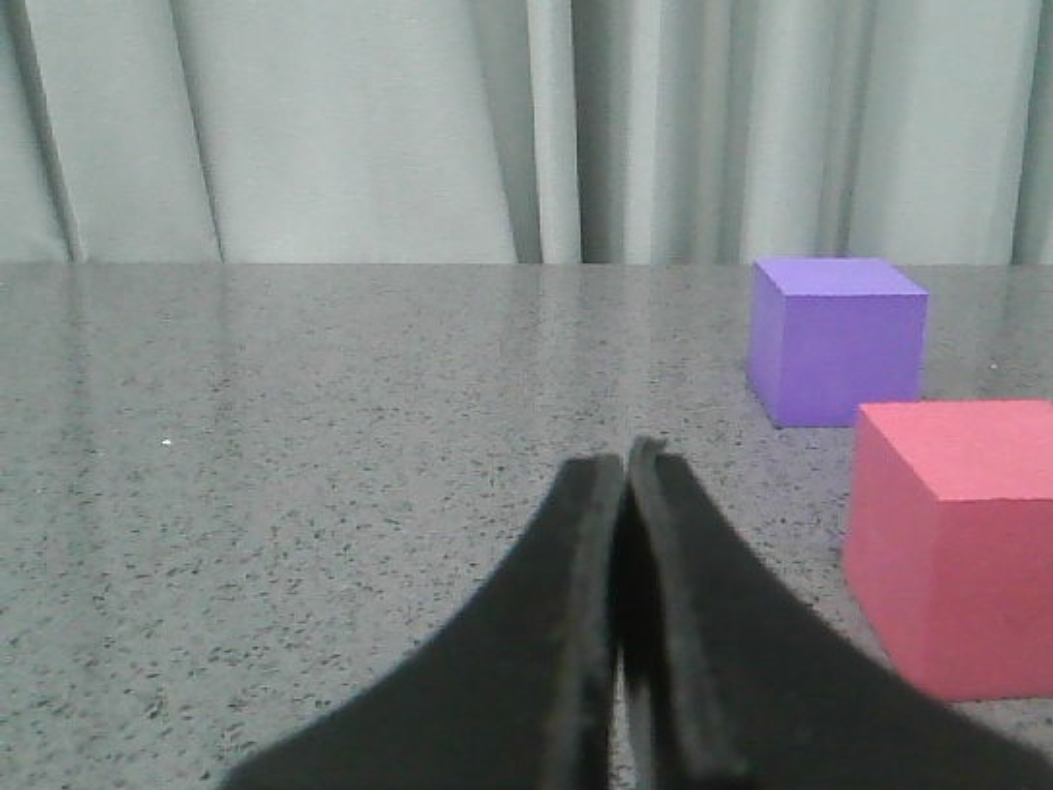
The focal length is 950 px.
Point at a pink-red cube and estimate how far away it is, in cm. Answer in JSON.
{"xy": [1007, 545], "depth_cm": 23.6}
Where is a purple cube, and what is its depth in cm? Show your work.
Position in the image: (837, 339)
Endpoints: (750, 342), (924, 342)
Apparent span = 924 - 750 = 174 px
True span: about 7.9 cm
Distance = focal length * true span / apparent span = 950 * 7.9 / 174 = 43.1 cm
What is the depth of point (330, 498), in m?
0.343
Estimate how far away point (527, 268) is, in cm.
65.0
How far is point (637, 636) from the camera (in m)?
0.097
